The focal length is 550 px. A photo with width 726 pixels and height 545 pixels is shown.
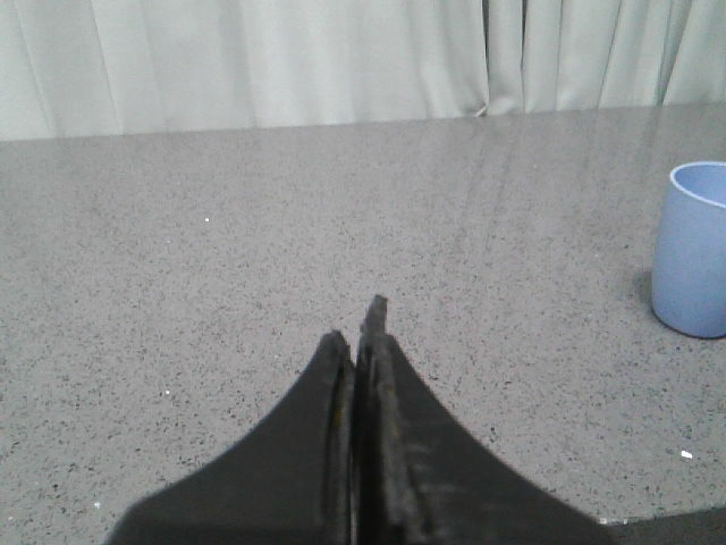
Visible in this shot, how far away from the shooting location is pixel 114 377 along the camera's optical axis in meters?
0.369

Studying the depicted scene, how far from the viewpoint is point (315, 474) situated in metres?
0.063

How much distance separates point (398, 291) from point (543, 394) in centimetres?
14.2

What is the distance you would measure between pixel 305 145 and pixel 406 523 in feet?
2.312

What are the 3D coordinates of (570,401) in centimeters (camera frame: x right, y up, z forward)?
(12.7, -9.5, 34.6)

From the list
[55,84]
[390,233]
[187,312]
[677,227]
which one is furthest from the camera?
[55,84]

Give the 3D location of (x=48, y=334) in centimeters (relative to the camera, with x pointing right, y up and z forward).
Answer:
(-23.0, -6.3, 40.9)

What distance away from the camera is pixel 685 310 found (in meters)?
0.388

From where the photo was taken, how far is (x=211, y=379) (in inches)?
14.41

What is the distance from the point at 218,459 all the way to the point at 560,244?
1.598ft

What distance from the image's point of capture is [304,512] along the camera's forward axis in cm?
5.5

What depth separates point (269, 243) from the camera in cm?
51.9

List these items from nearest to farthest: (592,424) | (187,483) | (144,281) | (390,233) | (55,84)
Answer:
(187,483), (592,424), (144,281), (390,233), (55,84)

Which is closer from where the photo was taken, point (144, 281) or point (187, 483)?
point (187, 483)

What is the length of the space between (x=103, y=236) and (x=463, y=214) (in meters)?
0.352

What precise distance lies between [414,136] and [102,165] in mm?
401

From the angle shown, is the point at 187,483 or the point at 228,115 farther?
the point at 228,115

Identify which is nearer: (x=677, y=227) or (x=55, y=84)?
(x=677, y=227)

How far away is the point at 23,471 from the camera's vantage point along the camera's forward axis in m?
0.307

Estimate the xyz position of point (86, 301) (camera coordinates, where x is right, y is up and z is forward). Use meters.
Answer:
(-0.220, -0.043, 0.444)

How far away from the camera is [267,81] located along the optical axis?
777 mm

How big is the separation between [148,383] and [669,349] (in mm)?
352

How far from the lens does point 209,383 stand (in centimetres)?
36.3
